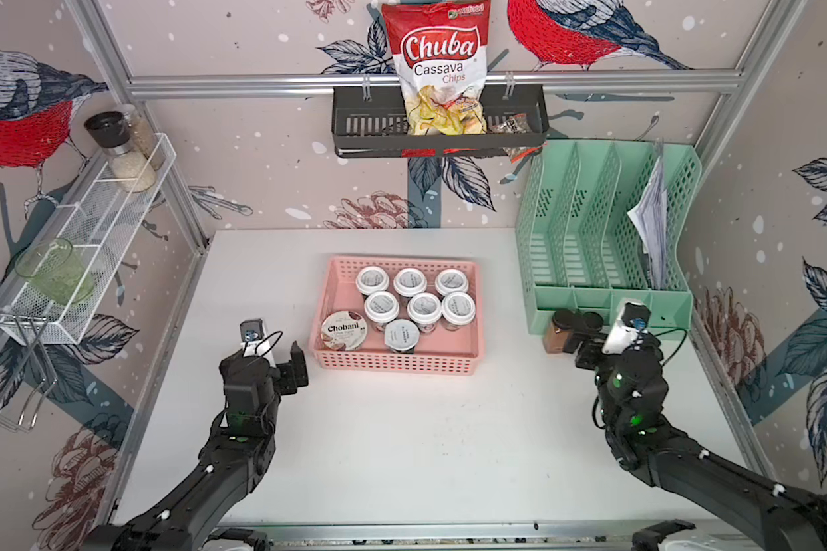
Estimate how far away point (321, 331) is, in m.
0.984
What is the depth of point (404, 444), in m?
0.894
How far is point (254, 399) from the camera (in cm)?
66.3
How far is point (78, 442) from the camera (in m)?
0.837
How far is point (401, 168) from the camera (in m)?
1.152
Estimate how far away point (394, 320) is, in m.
0.995
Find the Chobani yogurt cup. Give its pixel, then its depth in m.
(344, 330), 0.993 m
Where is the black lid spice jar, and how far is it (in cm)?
(111, 129), 79.6 cm
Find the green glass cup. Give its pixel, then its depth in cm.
(53, 264), 70.3 cm
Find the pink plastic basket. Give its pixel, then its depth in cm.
(380, 314), 99.7 cm
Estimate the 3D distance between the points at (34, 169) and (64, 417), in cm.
40.8
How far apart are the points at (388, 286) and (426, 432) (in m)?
0.315
